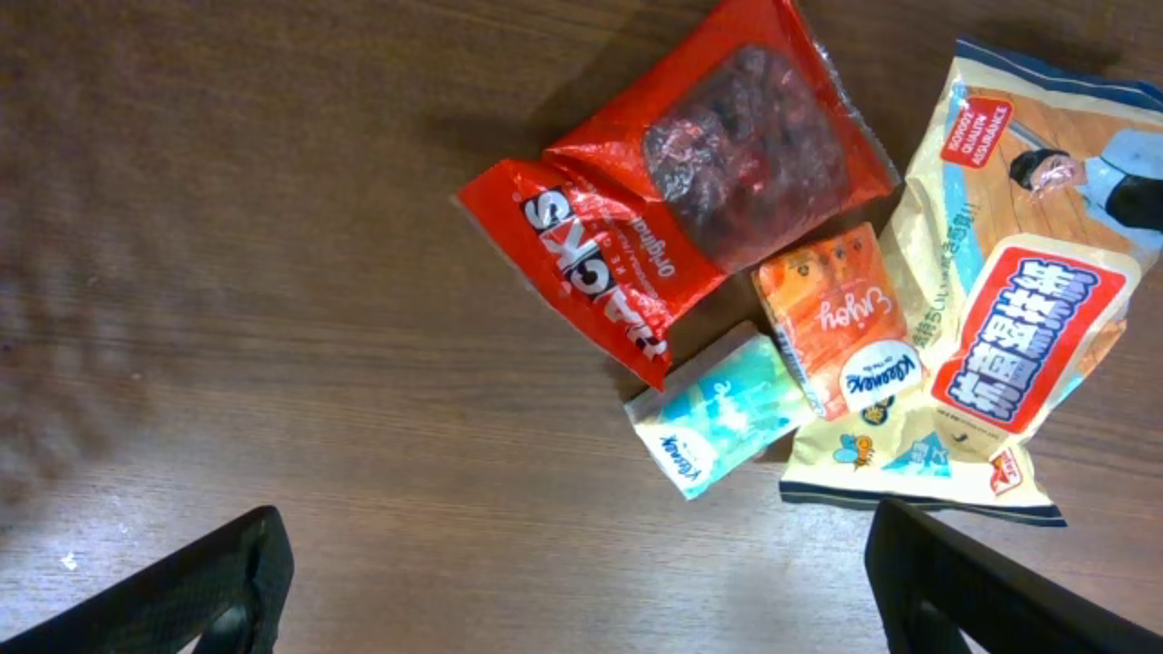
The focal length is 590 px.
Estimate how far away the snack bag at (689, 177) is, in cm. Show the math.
True span ~ 14.9 cm
Edges: (547, 299), (825, 62)
Span in pixels = sqrt((825 - 547)**2 + (299 - 62)**2) = 365 px
Distance = focal length * true span / span in pixels = 590 * 14.9 / 365 = 24.1 cm
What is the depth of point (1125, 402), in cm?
32.9
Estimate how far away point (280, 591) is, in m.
0.09
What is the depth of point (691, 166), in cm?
23.4
